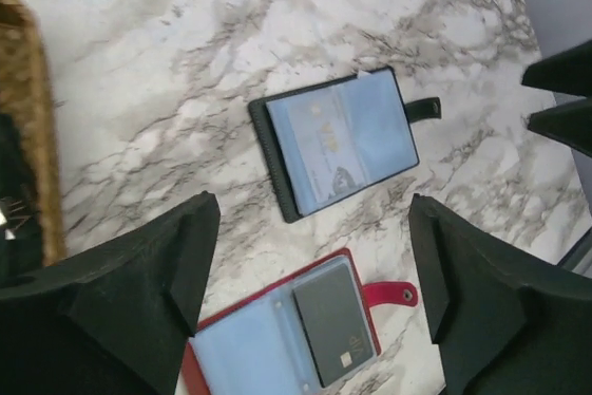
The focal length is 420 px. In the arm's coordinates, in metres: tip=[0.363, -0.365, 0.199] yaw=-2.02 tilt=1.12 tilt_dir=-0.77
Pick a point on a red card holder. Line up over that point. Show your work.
Red card holder: at (209, 359)
Where the gripper would land: (186, 210)
Gap right in the image ≈ 0.018 m
Gap up in the image ≈ -0.104 m
Image right, in the arm's axes = (cos(yaw), sin(yaw)) = (cos(-2.02), sin(-2.02)) = (-0.434, -0.901)
Image up, in the arm's axes = (-sin(yaw), cos(yaw)) = (0.901, -0.434)
Move = gap right * image right + gap up * image up = 0.018 * (-0.434, -0.901) + (-0.104) * (0.901, -0.434) = (-0.102, 0.029) m
Goal = tip + move = (0.363, -0.365) + (-0.102, 0.029) = (0.261, -0.336) m
Length of the move = sqrt((-0.102)^2 + 0.029^2) = 0.106 m
Lined up before the move (within 0.02 m)? 0.106 >= 0.02, so no
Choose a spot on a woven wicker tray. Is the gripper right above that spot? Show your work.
Woven wicker tray: at (22, 76)
Where the gripper would land: (186, 210)
Gap right in the image ≈ -0.104 m
Gap up in the image ≈ 0.081 m
Image right, in the arm's axes = (cos(yaw), sin(yaw)) = (cos(-2.02), sin(-2.02)) = (-0.434, -0.901)
Image up, in the arm's axes = (-sin(yaw), cos(yaw)) = (0.901, -0.434)
Move = gap right * image right + gap up * image up = -0.104 * (-0.434, -0.901) + 0.081 * (0.901, -0.434) = (0.118, 0.059) m
Goal = tip + move = (0.363, -0.365) + (0.118, 0.059) = (0.481, -0.306) m
Length of the move = sqrt(0.118^2 + 0.059^2) = 0.132 m
Lined up (within 0.02 m)? 0.132 >= 0.02, so no
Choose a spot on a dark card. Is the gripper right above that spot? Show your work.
Dark card: at (326, 300)
Where the gripper would land: (186, 210)
Gap right in the image ≈ 0.112 m
Gap up in the image ≈ -0.073 m
Image right, in the arm's axes = (cos(yaw), sin(yaw)) = (cos(-2.02), sin(-2.02)) = (-0.434, -0.901)
Image up, in the arm's axes = (-sin(yaw), cos(yaw)) = (0.901, -0.434)
Move = gap right * image right + gap up * image up = 0.112 * (-0.434, -0.901) + (-0.073) * (0.901, -0.434) = (-0.114, -0.069) m
Goal = tip + move = (0.363, -0.365) + (-0.114, -0.069) = (0.249, -0.434) m
Length of the move = sqrt((-0.114)^2 + (-0.069)^2) = 0.133 m
Lined up (within 0.02 m)? 0.133 >= 0.02, so no
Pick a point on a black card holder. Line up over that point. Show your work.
Black card holder: at (425, 108)
Where the gripper would land: (186, 210)
Gap right in the image ≈ 0.219 m
Gap up in the image ≈ 0.101 m
Image right, in the arm's axes = (cos(yaw), sin(yaw)) = (cos(-2.02), sin(-2.02)) = (-0.434, -0.901)
Image up, in the arm's axes = (-sin(yaw), cos(yaw)) = (0.901, -0.434)
Move = gap right * image right + gap up * image up = 0.219 * (-0.434, -0.901) + 0.101 * (0.901, -0.434) = (-0.004, -0.241) m
Goal = tip + move = (0.363, -0.365) + (-0.004, -0.241) = (0.359, -0.606) m
Length of the move = sqrt((-0.004)^2 + (-0.241)^2) = 0.241 m
Lined up before the move (within 0.02 m)? 0.241 >= 0.02, so no
